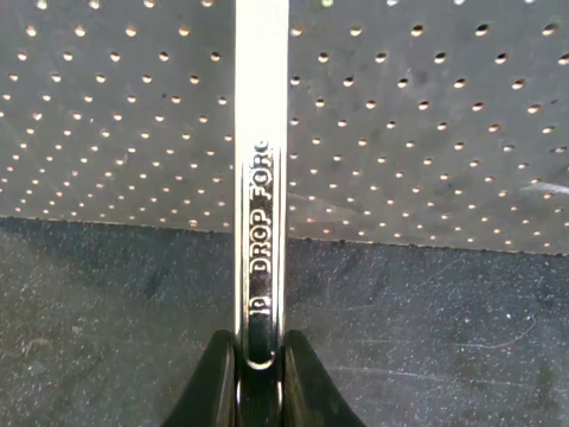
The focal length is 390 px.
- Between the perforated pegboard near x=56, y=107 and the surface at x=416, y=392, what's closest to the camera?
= perforated pegboard near x=56, y=107
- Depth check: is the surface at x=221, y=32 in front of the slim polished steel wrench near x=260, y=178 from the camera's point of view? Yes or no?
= no
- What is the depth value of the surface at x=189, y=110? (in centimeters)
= 21.4
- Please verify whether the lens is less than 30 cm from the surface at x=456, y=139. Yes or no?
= yes
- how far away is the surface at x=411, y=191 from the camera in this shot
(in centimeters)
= 25.7
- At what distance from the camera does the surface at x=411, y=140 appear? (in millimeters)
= 222
